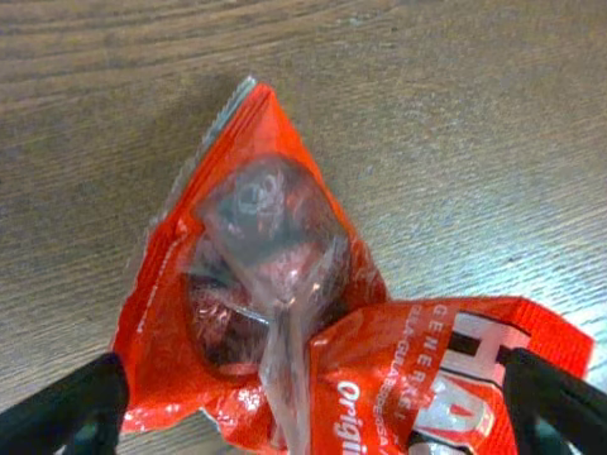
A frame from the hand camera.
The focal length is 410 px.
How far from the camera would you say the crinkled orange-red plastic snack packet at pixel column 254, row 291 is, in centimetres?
That's 10.5 centimetres.
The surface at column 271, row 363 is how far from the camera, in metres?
It's 0.102 metres away.
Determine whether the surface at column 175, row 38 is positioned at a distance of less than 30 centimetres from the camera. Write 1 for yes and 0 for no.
1
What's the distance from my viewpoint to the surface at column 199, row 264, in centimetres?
The surface at column 199, row 264 sits about 10.5 centimetres away.
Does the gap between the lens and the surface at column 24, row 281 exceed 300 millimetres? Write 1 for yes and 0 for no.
0
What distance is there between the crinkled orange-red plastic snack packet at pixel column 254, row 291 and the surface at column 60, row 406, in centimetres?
About 4.7 centimetres, straight-line.
